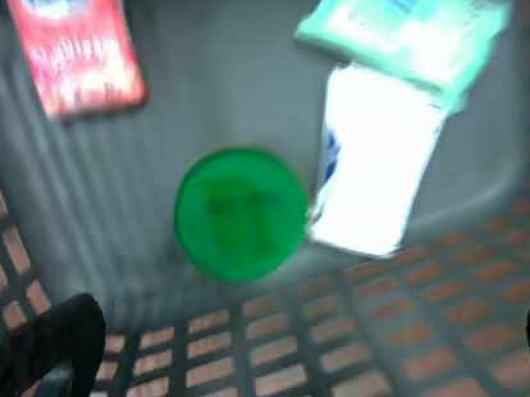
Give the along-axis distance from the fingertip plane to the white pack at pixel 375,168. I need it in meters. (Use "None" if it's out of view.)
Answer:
0.191
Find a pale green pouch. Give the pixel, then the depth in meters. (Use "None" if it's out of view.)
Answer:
400,8, 0.280 m
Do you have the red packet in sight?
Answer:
Yes
